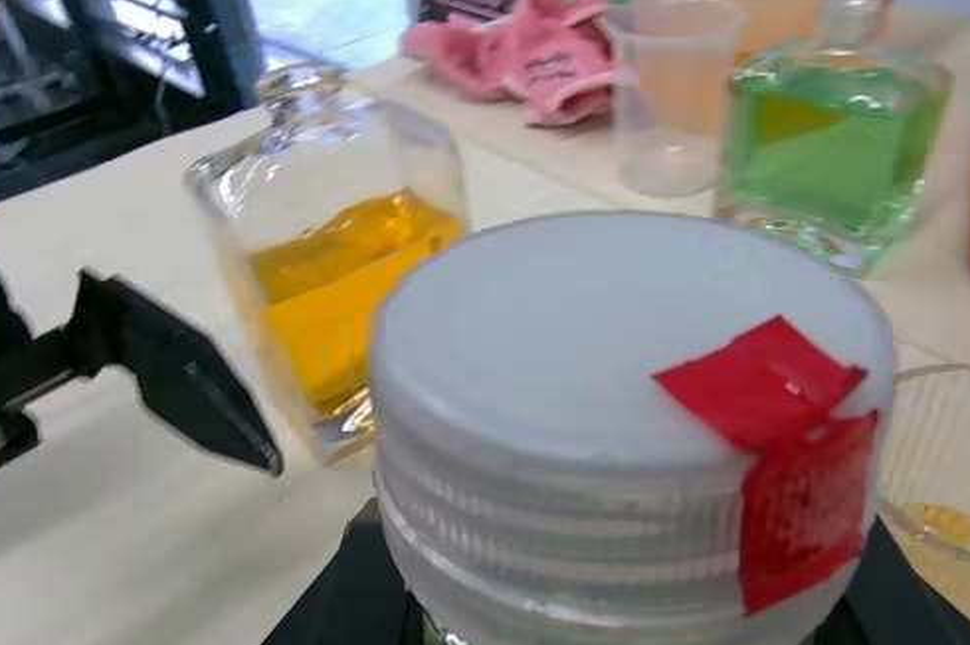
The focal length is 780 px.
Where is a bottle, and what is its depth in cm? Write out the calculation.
Position in the image: (836, 111)
Endpoints: (730, 80), (934, 136)
Size in the image = √((934 − 730)² + (136 − 80)²) = 212 px
True size ≈ 10.0 cm
Distance = focal length × true size ÷ size in the image = 780 × 10.0 ÷ 212 = 36.8 cm
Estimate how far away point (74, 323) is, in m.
0.190
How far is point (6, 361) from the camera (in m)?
0.177
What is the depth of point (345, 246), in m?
0.277
